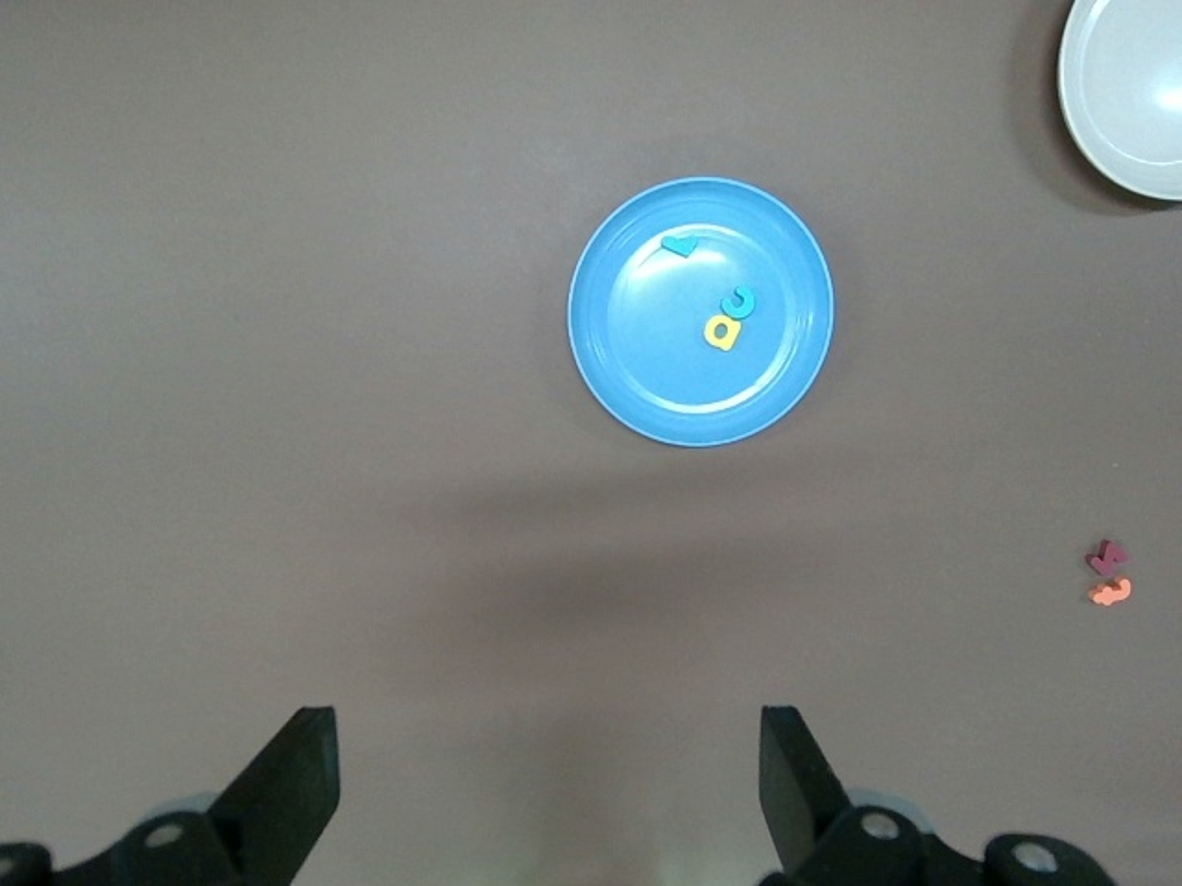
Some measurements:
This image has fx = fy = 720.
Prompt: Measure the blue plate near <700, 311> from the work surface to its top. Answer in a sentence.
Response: It stands 19 mm high.

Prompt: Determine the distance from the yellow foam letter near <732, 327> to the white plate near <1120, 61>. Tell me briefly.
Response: Somewhere around 330 mm.

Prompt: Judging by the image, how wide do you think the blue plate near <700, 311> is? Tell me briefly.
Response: Maybe 195 mm.

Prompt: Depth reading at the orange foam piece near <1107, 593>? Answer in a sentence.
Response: It's about 586 mm away.

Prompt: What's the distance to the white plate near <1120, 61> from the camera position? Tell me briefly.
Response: Roughly 509 mm from the viewpoint.

